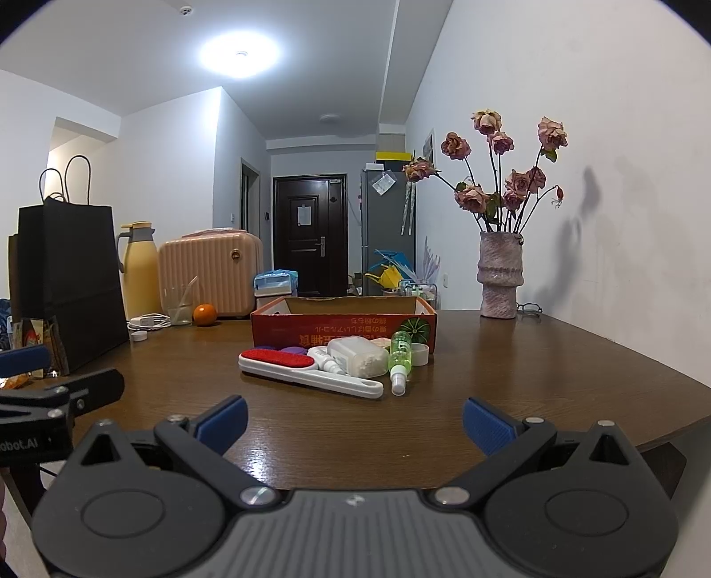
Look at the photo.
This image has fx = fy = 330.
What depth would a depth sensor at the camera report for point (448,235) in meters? Approximately 2.17 meters.
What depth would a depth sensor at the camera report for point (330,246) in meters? Approximately 5.17 meters.
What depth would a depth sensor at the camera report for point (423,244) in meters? Approximately 3.03 meters.
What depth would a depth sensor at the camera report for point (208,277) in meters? Approximately 0.85 meters.
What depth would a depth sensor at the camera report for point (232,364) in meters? Approximately 0.53 meters.
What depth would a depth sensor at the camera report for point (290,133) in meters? Approximately 4.32 meters.
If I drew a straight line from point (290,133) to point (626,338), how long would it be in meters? Best guess: 4.99 meters.
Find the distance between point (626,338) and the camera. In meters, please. Its depth is about 0.57 meters.
